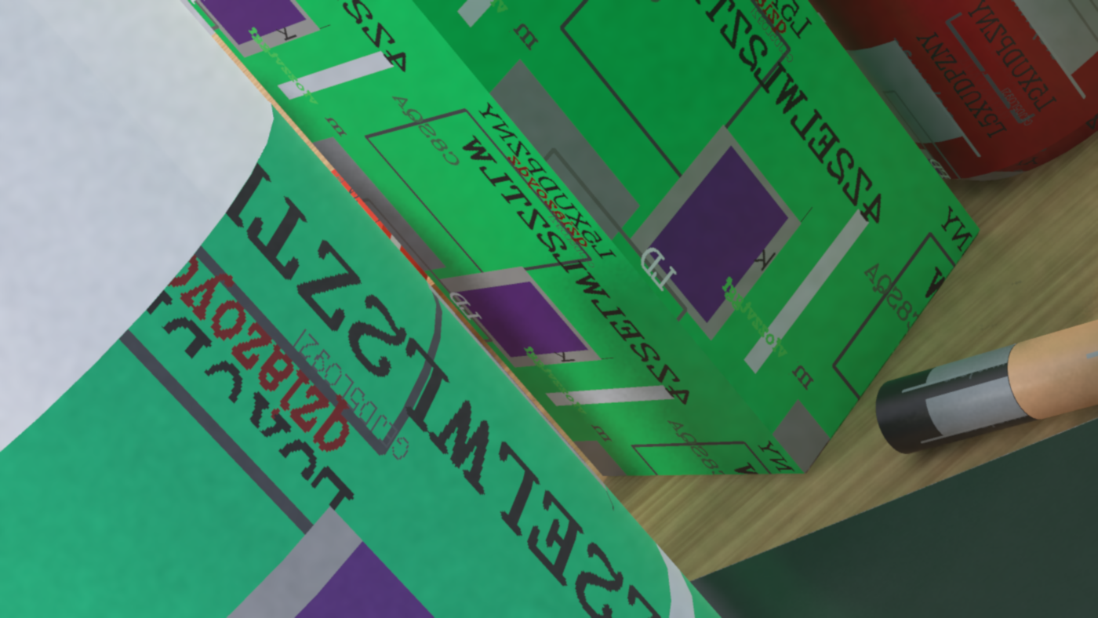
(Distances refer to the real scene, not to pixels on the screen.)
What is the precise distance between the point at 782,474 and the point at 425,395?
0.21m

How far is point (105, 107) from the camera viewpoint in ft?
0.78

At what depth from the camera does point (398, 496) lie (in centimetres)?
25.0

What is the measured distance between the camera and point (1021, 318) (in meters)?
0.45

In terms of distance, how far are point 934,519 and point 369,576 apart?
0.564 ft

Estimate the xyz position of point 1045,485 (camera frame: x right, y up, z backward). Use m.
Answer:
(0.083, -0.029, -0.381)

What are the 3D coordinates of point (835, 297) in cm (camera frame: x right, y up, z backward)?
(5.8, 0.2, -46.1)

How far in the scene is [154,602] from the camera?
237mm

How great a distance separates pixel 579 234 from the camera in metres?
0.44

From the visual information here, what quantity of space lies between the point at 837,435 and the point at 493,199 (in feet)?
0.27

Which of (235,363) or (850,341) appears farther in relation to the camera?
(850,341)

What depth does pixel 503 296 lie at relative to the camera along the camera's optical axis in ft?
1.56

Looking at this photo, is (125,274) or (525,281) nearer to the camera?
(125,274)

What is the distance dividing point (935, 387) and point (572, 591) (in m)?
0.17

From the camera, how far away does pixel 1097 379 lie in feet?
1.30

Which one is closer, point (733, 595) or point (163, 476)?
point (163, 476)

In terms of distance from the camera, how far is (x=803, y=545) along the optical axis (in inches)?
16.43

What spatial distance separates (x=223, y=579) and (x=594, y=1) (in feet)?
0.71

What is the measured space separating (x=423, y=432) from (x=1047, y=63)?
255mm

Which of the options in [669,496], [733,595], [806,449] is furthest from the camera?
[669,496]

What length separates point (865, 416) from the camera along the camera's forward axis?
17.98 inches

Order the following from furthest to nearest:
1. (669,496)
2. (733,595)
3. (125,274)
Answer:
(669,496)
(733,595)
(125,274)

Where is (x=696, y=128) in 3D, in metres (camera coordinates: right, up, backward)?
(0.029, 0.035, -0.444)
